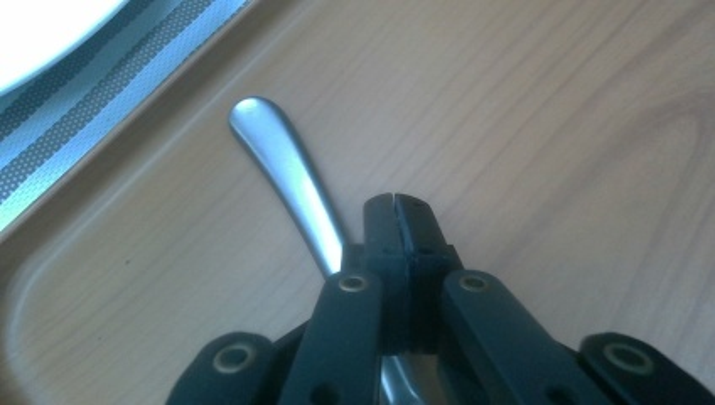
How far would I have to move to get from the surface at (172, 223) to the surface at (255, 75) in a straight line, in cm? I'd say 6.1 cm.
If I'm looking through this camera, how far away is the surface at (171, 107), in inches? About 5.1 in.
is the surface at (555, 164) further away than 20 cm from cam Nope.
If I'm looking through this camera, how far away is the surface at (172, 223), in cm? I'd estimate 12.2 cm.
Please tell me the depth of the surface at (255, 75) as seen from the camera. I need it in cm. 13.6 cm.
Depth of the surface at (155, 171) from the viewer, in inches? It's about 5.0 in away.
